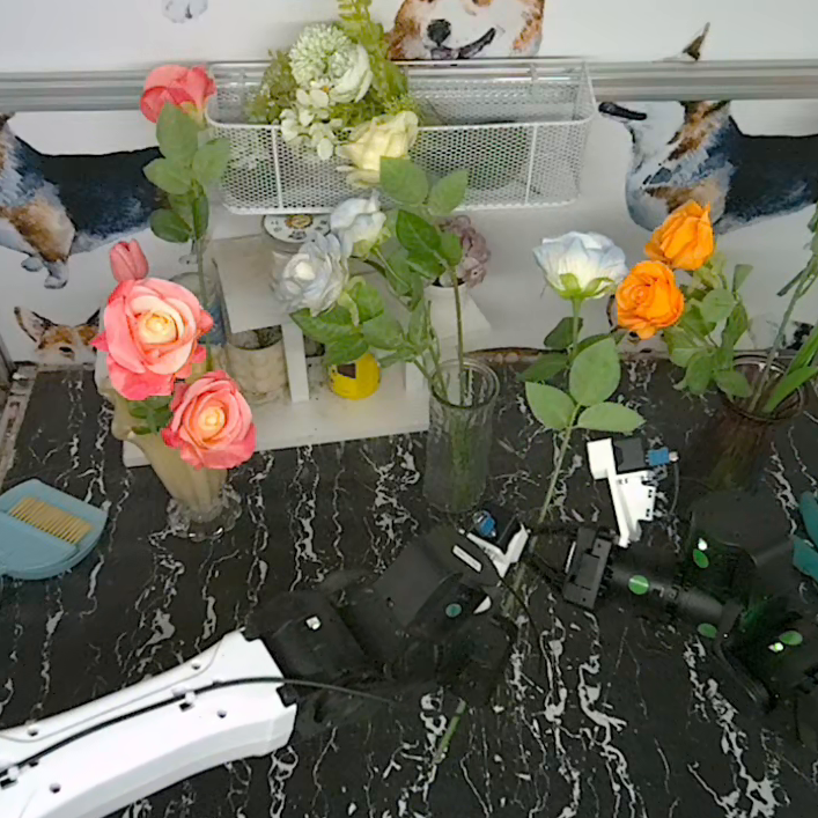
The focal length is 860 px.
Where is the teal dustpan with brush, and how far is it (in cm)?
(31, 530), 104.6 cm
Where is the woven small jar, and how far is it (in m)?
(257, 358), 1.136 m
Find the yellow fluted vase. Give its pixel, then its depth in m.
(201, 508), 1.040 m
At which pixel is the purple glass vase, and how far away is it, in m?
(744, 422), 0.918 m
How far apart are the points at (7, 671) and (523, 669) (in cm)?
56.5
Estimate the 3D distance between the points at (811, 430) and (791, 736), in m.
0.673
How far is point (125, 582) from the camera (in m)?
1.018
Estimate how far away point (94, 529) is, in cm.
105.9
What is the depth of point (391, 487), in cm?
110.4
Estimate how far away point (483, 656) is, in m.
0.659
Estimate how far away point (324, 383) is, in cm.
118.5
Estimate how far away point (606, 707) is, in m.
0.914
